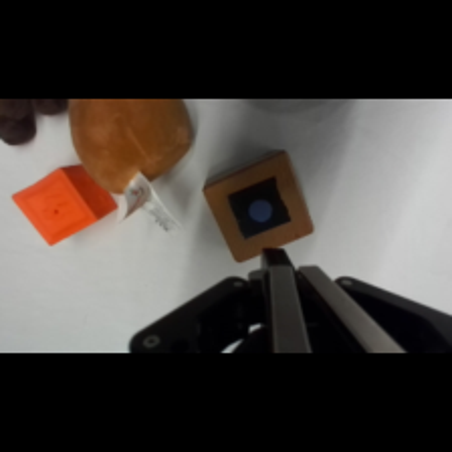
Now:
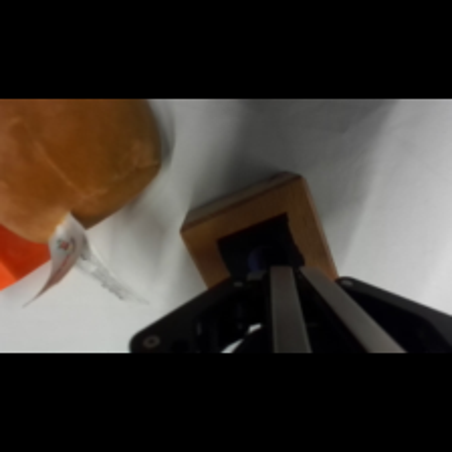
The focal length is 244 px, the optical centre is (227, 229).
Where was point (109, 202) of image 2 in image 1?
[161, 166]
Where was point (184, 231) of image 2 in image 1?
[205, 189]
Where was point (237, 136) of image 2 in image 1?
[242, 124]
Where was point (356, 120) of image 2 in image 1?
[327, 112]
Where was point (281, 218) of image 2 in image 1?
[271, 180]
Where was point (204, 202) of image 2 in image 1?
[218, 172]
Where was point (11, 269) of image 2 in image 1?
[94, 212]
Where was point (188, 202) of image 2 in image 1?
[207, 172]
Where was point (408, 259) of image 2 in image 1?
[368, 217]
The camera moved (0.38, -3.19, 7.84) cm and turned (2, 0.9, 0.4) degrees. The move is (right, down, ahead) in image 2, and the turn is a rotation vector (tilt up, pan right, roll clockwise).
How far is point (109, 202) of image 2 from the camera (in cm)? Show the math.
Match in image 1: (161, 166)
Lens distortion: small
Without the rotation = (161, 166) rotated by (-2, -0.9, -0.4) degrees = (157, 175)
Disparity in x = 157 - 109 = 48 px
Pixels from centre = 157 - 227 = -70 px
Depth = (focal length · move right - pixels from centre · move ahead) / disparity = (244 · 0.38 - (-70) · 7.84) / 48 = (92.72 - (-548.8)) / 48 = 641.52 / 48 = 13.4 cm
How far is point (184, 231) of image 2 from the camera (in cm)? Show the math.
Match in image 1: (205, 189)
Lens distortion: small
Without the rotation = (205, 189) rotated by (-2, -0.9, -0.4) degrees = (201, 198)
Disparity in y = 198 - 231 = -33 px
Pixels from centre = 198 - 229 = -31 px
Depth = (focal length · move down - pixels from centre · move ahead) / disparity = (244 · (-3.19) - (-31) · 7.84) / (-33) = (-778.36 - (-243.04)) / (-33) = -535.32 / (-33) = 16.2 cm
